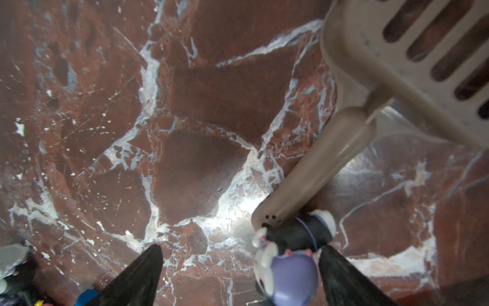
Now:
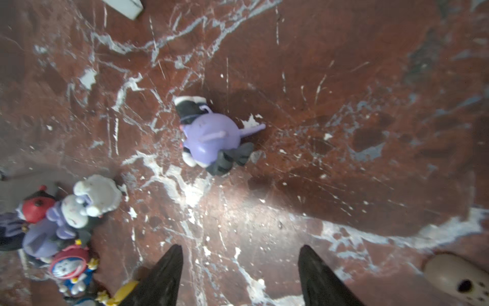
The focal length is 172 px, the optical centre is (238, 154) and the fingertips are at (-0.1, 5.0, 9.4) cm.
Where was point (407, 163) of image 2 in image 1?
[89, 62]
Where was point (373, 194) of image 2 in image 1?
[101, 104]
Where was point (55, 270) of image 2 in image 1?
out of view
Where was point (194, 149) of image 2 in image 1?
out of view
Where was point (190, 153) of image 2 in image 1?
out of view
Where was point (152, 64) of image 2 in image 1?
out of view
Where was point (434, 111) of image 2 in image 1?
[62, 11]
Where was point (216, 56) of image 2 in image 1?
out of view
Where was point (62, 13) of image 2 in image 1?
out of view
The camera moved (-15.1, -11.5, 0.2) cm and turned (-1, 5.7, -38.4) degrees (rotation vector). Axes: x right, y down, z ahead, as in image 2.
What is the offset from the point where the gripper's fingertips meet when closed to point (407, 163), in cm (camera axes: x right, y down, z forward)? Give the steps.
In image 1: (89, 62)
Lens distortion: small
With the camera's turn undone = (89, 62) rotated by (1, -5.7, 38.4) degrees = (158, -34)
Shift in x = 158 − 407 = -249 px
Pixels from centre = 158 − 238 = -80 px
Depth = (focal length × move right − pixels from centre × move ahead) ÷ shift = (172 × (-15.1) − (-80) × 0.2) ÷ (-249) = (-2597.2 − (-16)) ÷ (-249) = -2581.2 ÷ (-249) = 10.4 cm
Right of the camera = (x − centre x) × depth ÷ focal length = (407 − 238) × 10.4 ÷ 172 = 10.2 cm
Down from the camera = (y − centre y) × depth ÷ focal length = (163 − 154) × 10.4 ÷ 172 = 0.5 cm
From the fingertips = (right, down, depth) − fingertips = (10.2, 0.5, 10.4) − (-0.1, 5.0, 9.4) = (10.3, -4.5, 1.0) cm
Would the fingertips close on that exact spot? no
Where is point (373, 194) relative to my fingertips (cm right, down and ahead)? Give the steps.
In image 1: (101, 104)
Lens distortion: small
With the camera's turn undone = (101, 104) rotated by (1, -5.7, 38.4) degrees = (140, 10)
Shift in x = 140 − 373 = -233 px
Pixels from centre = 140 − 238 = -98 px
Depth = (focal length × move right − pixels from centre × move ahead) ÷ shift = (172 × (-15.1) − (-98) × 0.2) ÷ (-233) = (-2597.2 − (-19.6)) ÷ (-233) = -2577.6 ÷ (-233) = 11.1 cm
Right of the camera ≈ 8.7 cm
Down from the camera ≈ 2.4 cm
From the fingertips = (right, down, depth) − fingertips = (8.7, 2.4, 11.1) − (-0.1, 5.0, 9.4) = (8.8, -2.6, 1.7) cm
Would the fingertips close on that exact spot? no
